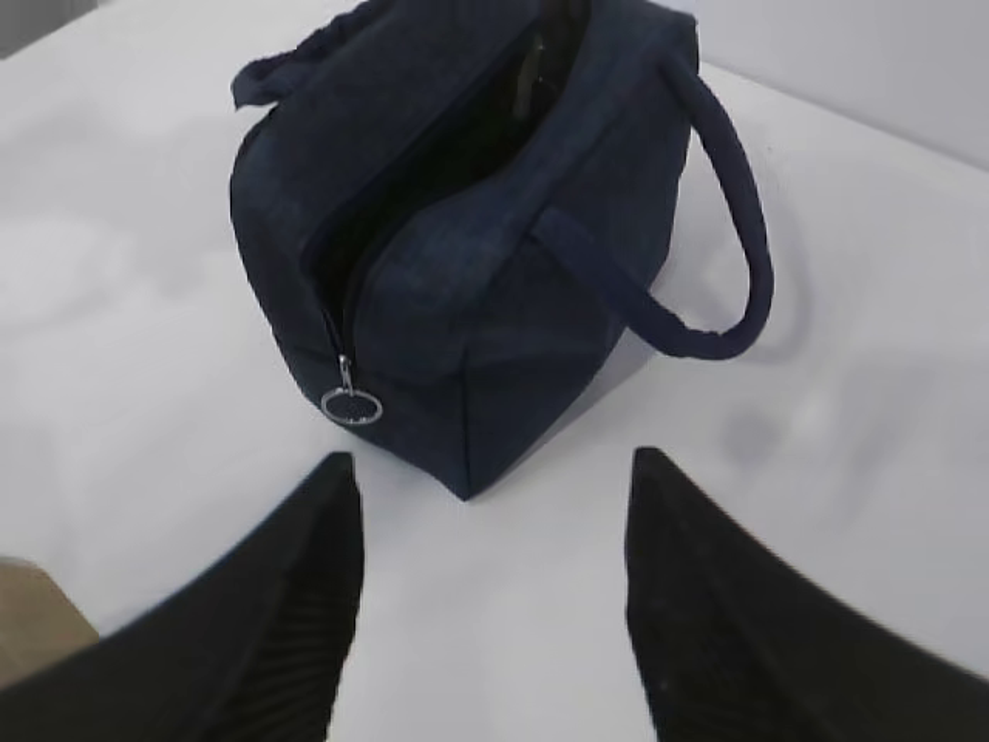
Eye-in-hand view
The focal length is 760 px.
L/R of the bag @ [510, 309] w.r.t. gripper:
right
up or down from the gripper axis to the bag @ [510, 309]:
down
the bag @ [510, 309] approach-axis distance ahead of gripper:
179 mm
